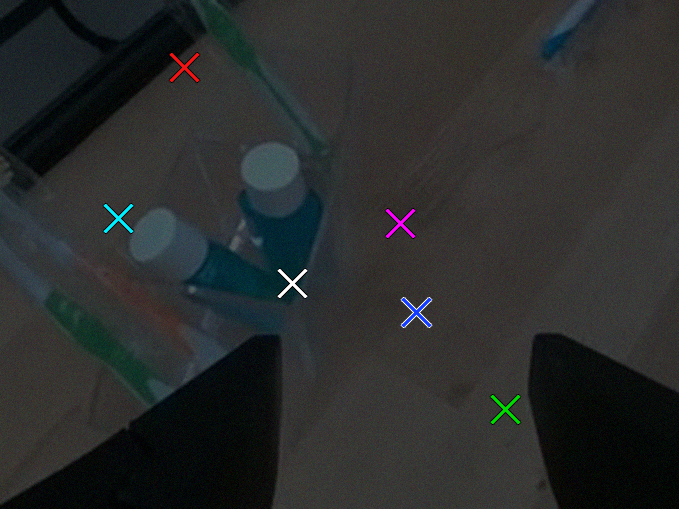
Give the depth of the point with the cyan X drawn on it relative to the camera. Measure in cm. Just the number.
38.8

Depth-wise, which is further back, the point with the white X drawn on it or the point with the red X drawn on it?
point with the red X drawn on it

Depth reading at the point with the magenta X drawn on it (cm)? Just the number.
37.4

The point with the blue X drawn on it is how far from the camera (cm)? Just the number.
35.0

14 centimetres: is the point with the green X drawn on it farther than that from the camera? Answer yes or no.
yes

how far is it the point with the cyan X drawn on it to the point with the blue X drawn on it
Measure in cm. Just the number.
16.3

